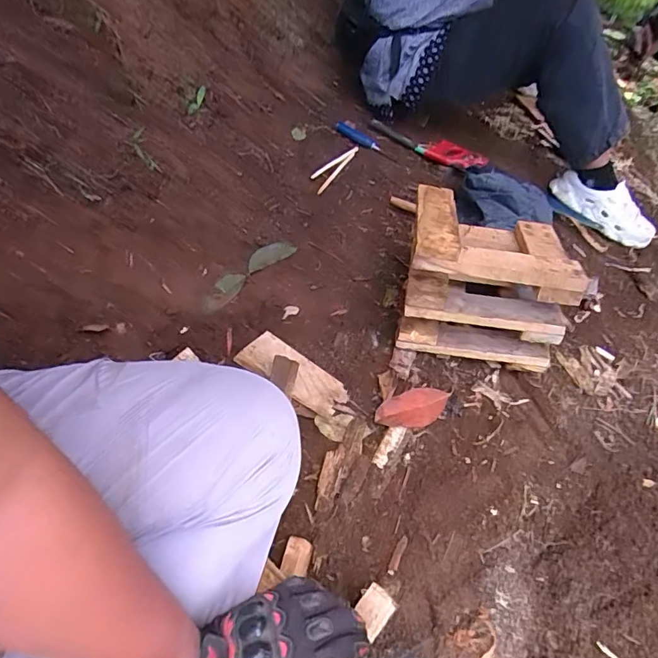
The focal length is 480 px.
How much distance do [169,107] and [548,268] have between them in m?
0.788

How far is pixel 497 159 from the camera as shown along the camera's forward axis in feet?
4.354

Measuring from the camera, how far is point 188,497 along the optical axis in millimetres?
391

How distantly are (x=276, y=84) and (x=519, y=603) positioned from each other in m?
1.264

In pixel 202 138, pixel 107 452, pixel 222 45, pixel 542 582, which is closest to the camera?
pixel 107 452

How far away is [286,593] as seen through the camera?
421mm

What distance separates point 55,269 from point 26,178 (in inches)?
5.62

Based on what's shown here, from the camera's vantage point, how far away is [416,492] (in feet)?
2.032

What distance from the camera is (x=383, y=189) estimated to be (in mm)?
1131

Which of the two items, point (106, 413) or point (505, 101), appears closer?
point (106, 413)

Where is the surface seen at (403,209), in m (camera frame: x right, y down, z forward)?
(0.166, -0.259, 1.068)

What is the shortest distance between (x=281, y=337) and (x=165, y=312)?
0.187 meters

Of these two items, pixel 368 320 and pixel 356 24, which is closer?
pixel 368 320

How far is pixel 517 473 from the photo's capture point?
0.648 metres

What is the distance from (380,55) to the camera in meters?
1.231

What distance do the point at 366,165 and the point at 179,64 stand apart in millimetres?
441

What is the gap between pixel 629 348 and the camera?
866 millimetres

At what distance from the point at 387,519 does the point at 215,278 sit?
49.1 cm

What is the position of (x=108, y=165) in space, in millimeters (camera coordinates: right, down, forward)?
(-369, -272, 846)

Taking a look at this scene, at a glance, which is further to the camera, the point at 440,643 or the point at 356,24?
the point at 356,24

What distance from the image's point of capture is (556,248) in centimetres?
78.3

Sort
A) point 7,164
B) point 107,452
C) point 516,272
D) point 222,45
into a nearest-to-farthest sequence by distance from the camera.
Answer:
point 107,452 < point 516,272 < point 7,164 < point 222,45

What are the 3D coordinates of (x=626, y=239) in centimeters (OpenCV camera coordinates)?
(70.8, -20.9, 112.5)
